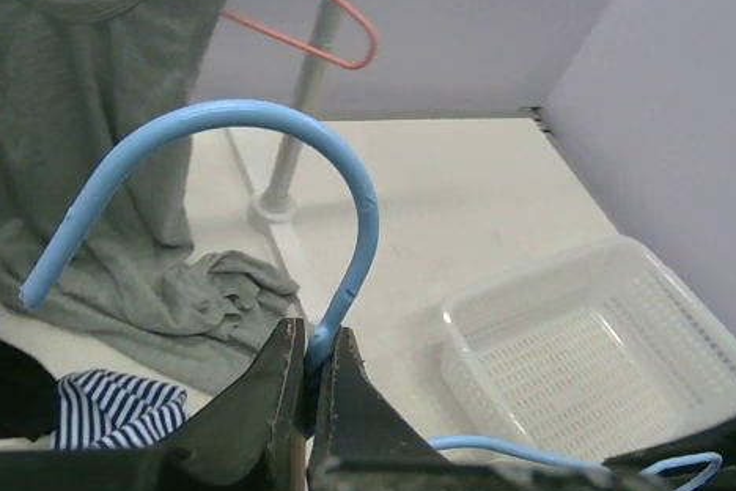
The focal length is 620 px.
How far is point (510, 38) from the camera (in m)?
0.972
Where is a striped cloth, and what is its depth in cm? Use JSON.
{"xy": [110, 409], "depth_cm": 56.0}
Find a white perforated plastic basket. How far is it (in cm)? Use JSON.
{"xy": [582, 354], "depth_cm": 77.3}
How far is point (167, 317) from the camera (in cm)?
58.2
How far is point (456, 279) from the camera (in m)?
0.797
